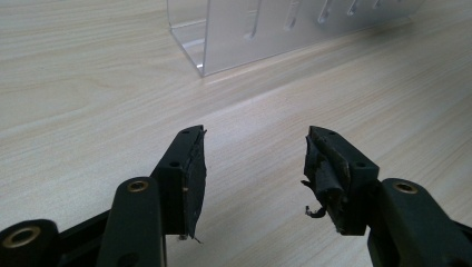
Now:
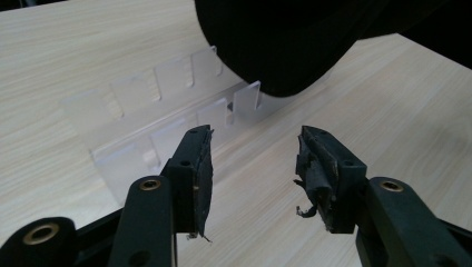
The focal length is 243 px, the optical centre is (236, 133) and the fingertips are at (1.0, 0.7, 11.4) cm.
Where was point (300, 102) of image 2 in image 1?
[383, 29]
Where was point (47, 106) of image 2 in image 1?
out of view
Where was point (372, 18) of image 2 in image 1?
out of view
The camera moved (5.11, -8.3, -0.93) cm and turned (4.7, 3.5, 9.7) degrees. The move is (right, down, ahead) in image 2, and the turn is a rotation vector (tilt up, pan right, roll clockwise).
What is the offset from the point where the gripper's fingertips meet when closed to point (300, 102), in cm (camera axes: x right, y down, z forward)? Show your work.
Same point in image 1: (383, 29)
Lens distortion: small
Without the rotation = (383, 29) rotated by (-4.7, -3.5, -9.7) degrees = (343, 34)
Shift in y = 34 - 102 = -68 px
Pixels from centre = 34 - 133 = -99 px
Depth = (focal length · move down - pixels from centre · move ahead) / shift = (243 · (-8.3) - (-99) · (-0.93)) / (-68) = (-2016.9 - 92.07) / (-68) = -2108.97 / (-68) = 31.0 cm
Right of the camera = (x - centre x) · depth / focal length = (300 - 236) · 31.0 / 243 = 8.2 cm
Down from the camera = (y - centre y) · depth / focal length = (102 - 133) · 31.0 / 243 = -4.0 cm
From the fingertips = (right, down, depth) - fingertips = (8.2, -4.0, 31.0) - (1.0, 0.7, 11.4) = (7.2, -4.7, 19.6) cm
Is that point where the fingertips would close? no
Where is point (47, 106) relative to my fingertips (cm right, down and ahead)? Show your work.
Same point in image 1: out of view, so can't triangulate
Estimated depth ≈ 25.6 cm
Right of the camera ≈ -20.2 cm
Down from the camera ≈ -2.9 cm
From the fingertips = (right, down, depth) - fingertips = (-20.2, -2.9, 25.6) - (1.0, 0.7, 11.4) = (-21.2, -3.6, 14.2) cm
Is that point where the fingertips would close? no
